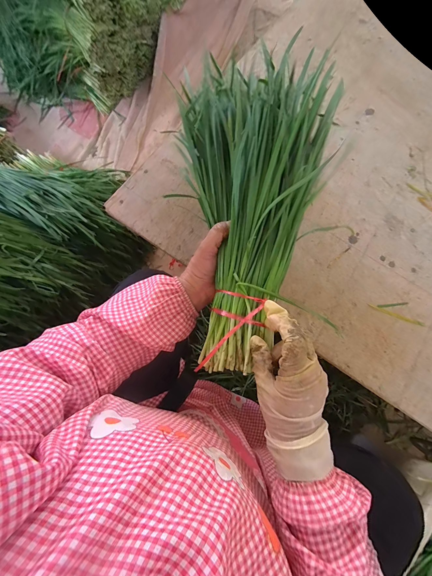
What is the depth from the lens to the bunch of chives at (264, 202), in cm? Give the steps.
Opposite edges: (265, 45), (247, 373)
Real size across the line of sight ≈ 38.4 cm
Size in the image = √((265 - 247)² + (373 - 45)²) = 328 px
Focal length ≈ 250 px
Distance from the camera = focal length × real size / size in the image = 250 × 38.4 / 328 = 29.3 cm
